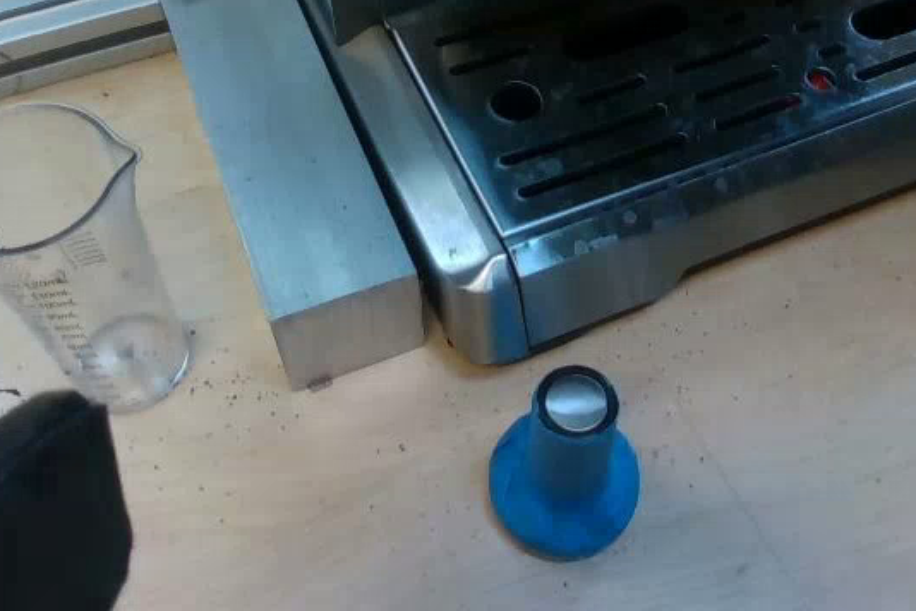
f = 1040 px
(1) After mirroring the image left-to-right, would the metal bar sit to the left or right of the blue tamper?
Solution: right
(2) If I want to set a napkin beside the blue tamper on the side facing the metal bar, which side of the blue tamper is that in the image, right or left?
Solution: left
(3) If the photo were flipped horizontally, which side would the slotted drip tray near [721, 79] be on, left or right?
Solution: left
